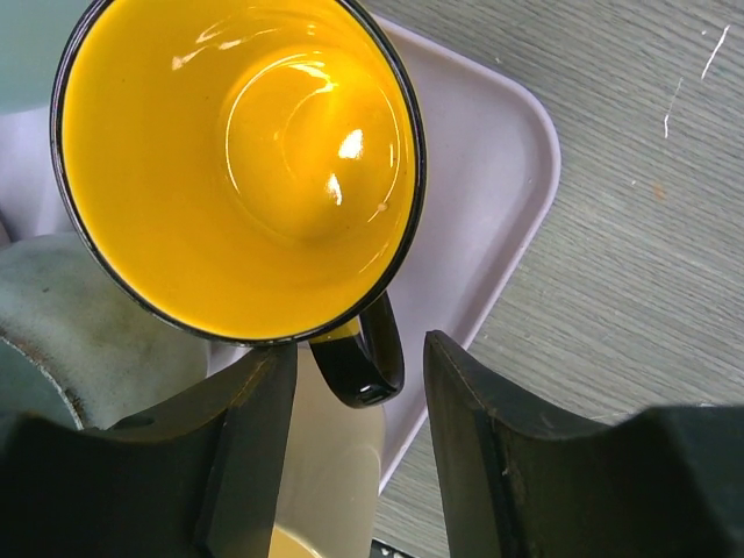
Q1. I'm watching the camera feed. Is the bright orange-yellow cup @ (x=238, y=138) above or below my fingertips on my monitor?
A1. Above

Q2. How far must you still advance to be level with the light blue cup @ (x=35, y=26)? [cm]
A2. About 6.0 centimeters

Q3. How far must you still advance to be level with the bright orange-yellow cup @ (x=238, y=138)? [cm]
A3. About 4.1 centimeters

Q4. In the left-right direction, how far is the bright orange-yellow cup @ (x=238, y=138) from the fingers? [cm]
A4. 3.7 centimeters to the left

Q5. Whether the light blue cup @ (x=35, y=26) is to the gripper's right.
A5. No

